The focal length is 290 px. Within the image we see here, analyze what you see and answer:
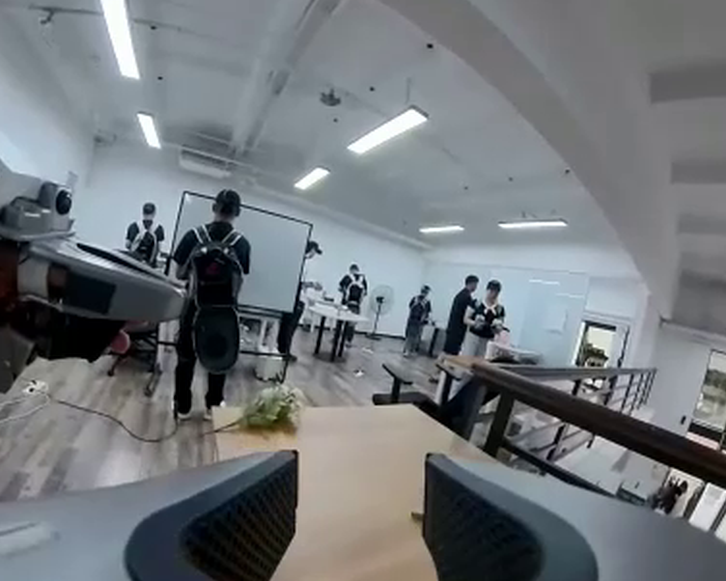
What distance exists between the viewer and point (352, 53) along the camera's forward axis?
2768mm

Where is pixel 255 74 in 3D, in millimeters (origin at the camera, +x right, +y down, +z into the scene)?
(-1277, -2669, 3047)

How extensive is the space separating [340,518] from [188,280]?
71.15 inches

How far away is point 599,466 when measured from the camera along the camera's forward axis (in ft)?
7.272

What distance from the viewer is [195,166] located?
485.9 centimetres

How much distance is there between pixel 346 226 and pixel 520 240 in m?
3.753

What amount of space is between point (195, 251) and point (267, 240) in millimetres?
977

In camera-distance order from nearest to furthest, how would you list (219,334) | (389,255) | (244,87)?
(219,334)
(244,87)
(389,255)

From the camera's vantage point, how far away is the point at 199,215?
232.9 cm

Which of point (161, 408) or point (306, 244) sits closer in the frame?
point (161, 408)

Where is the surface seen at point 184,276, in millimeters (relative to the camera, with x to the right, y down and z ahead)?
(-1213, -110, 1803)

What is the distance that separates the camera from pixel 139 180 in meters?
4.582

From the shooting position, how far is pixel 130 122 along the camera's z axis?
4044 millimetres

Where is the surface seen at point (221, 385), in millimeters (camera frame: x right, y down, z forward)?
(-1109, 725, 2053)

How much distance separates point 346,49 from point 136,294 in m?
3.678

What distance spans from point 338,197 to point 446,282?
123.52 inches

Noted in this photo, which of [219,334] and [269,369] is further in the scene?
[269,369]

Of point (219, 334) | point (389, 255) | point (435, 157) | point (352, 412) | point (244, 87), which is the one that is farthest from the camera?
point (389, 255)

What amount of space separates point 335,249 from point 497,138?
12.471 ft

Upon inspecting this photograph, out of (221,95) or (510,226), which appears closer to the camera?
(221,95)

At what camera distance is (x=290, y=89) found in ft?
11.527

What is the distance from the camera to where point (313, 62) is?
9.749 feet

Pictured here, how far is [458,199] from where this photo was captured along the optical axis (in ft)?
21.006
